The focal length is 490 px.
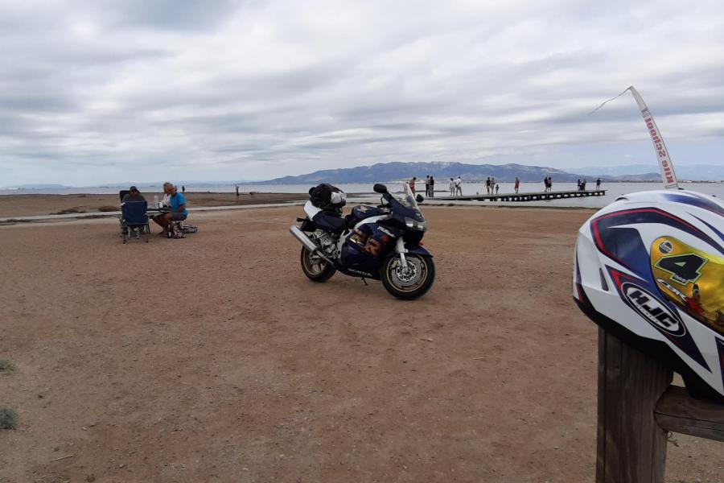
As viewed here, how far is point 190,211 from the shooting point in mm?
24109

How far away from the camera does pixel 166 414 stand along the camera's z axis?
3334 mm

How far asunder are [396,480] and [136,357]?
110 inches

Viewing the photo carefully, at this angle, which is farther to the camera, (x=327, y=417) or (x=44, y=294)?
(x=44, y=294)

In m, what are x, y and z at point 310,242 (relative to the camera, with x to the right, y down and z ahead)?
(-0.75, 0.02, 7.16)

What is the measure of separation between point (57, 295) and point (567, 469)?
6.50 m

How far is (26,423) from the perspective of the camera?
3.19 metres

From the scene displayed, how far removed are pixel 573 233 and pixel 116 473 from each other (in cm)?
1272

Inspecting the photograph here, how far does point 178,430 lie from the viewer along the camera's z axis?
313cm

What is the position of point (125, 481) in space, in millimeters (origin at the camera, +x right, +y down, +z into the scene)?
(-1250, 1271, 2615)

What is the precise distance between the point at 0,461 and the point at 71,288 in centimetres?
473

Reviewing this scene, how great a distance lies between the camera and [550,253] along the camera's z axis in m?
9.73

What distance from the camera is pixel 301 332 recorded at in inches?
199

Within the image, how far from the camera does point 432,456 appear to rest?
111 inches

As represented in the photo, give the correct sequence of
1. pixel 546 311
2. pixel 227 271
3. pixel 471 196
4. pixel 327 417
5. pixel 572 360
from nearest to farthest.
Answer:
pixel 327 417, pixel 572 360, pixel 546 311, pixel 227 271, pixel 471 196

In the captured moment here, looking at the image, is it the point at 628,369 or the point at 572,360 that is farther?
the point at 572,360

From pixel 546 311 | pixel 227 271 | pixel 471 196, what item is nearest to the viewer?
pixel 546 311

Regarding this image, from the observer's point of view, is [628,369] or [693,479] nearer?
[628,369]

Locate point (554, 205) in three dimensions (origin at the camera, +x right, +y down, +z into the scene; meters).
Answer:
(10.55, -1.96, 27.05)

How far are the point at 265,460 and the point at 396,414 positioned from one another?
926mm

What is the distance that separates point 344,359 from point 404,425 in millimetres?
1204

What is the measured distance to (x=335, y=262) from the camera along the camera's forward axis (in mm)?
6973

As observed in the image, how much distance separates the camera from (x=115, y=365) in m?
4.18
